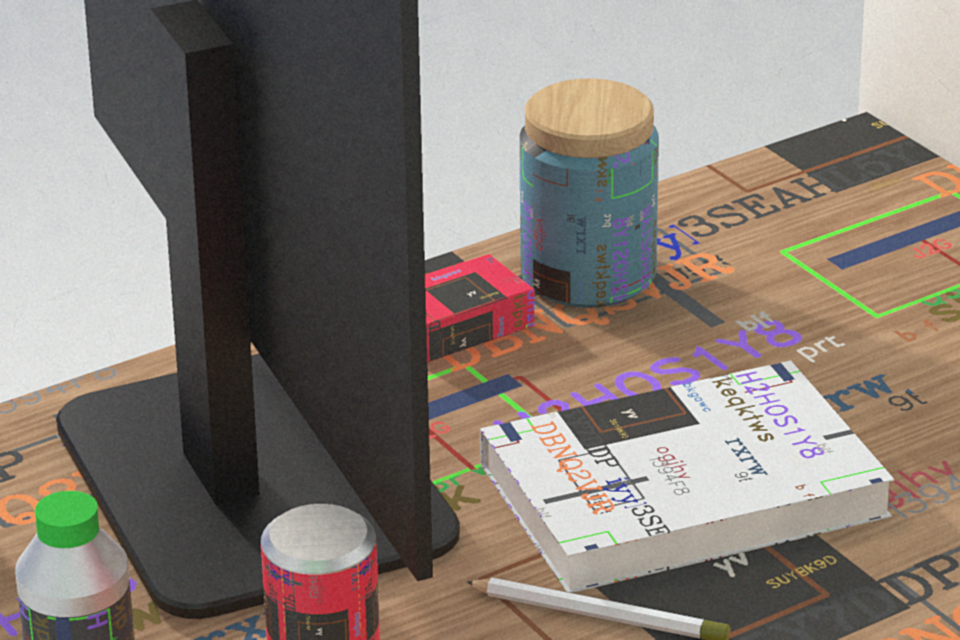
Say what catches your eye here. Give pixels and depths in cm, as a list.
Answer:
- book (683, 475): 168.9 cm
- pencil (603, 609): 161.7 cm

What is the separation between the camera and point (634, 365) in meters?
1.829

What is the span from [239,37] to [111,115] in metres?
0.298

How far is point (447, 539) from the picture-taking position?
1669 millimetres

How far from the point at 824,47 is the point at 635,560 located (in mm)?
2467

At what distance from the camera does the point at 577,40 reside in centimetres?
407.0

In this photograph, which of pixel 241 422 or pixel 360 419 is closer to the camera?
pixel 360 419

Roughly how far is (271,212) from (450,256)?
378mm

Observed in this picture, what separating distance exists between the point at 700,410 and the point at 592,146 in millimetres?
179

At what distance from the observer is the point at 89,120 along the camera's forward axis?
3900 millimetres

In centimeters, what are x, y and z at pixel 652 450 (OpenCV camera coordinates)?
(9.3, 7.0, 171.0)

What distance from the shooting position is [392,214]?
1393 mm

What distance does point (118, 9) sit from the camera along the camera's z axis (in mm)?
1767

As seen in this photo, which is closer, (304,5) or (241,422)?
(304,5)

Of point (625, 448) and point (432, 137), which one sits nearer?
point (625, 448)

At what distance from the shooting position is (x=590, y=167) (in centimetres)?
182.9

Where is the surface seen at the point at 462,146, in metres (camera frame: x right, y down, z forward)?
(-0.021, -0.210, 3.831)

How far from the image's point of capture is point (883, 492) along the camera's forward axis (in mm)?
1688
